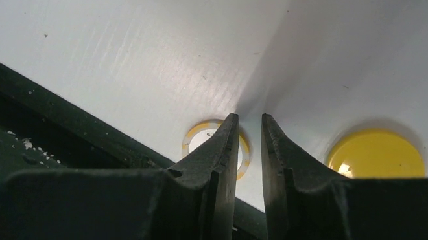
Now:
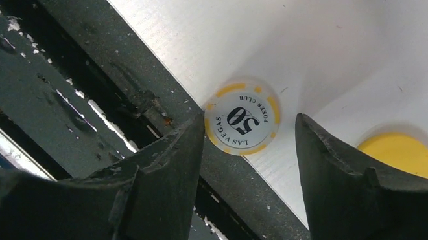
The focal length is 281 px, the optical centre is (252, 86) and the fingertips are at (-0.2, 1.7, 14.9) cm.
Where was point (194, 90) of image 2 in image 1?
[163, 144]
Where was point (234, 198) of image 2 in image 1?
[249, 225]
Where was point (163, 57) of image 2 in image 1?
[129, 132]
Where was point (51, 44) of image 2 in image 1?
[59, 147]
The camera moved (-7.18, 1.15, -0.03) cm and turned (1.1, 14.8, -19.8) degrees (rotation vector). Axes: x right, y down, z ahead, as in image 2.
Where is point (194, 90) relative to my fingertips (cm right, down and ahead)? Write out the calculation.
Same point in image 1: (163, 144)
Lens distortion: small
With the camera's turn undone = (163, 144) rotated by (-1.1, -14.8, 19.8) degrees = (56, 106)
Disparity in x = 56 - 194 = -138 px
Pixels from centre = 56 - 252 = -196 px
Depth = (focal length × move right - pixels from centre × move ahead) / disparity = (281 × (-7.18) - (-196) × (-0.03)) / (-138) = (-2017.58 - 5.88) / (-138) = -2023.46 / (-138) = 14.7 cm
Right of the camera = (x - centre x) × depth / focal length = (194 - 252) × 14.7 / 281 = -3.0 cm
Down from the camera = (y - centre y) × depth / focal length = (90 - 86) × 14.7 / 281 = 0.2 cm
Offset = (right, down, depth) - fingertips = (-3.0, 0.2, 14.7) - (-0.2, 1.7, 14.9) = (-2.8, -1.5, -0.2) cm
Is that point where the fingertips would close? maybe
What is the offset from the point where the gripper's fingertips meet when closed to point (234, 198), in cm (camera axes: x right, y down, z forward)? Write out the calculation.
Same point in image 1: (249, 225)
Lens distortion: small
With the camera's turn undone = (249, 225) rotated by (-1.1, -14.8, 19.8) degrees = (123, 217)
Disparity in x = 123 - 234 = -111 px
Pixels from centre = 123 - 252 = -129 px
Depth = (focal length × move right - pixels from centre × move ahead) / disparity = (281 × (-7.18) - (-129) × (-0.03)) / (-111) = (-2017.58 - 3.87) / (-111) = -2021.45 / (-111) = 18.2 cm
Right of the camera = (x - centre x) × depth / focal length = (234 - 252) × 18.2 / 281 = -1.2 cm
Down from the camera = (y - centre y) × depth / focal length = (198 - 86) × 18.2 / 281 = 7.3 cm
Offset = (right, down, depth) - fingertips = (-1.2, 7.3, 18.2) - (-0.2, 1.7, 14.9) = (-1.0, 5.6, 3.3) cm
Is that point where the fingertips would close? no
